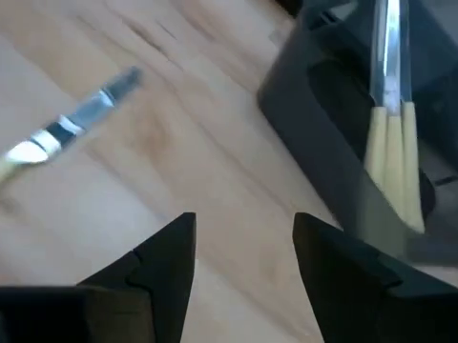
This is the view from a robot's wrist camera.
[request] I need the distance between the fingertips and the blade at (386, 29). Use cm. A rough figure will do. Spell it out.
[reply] twenty-one centimetres
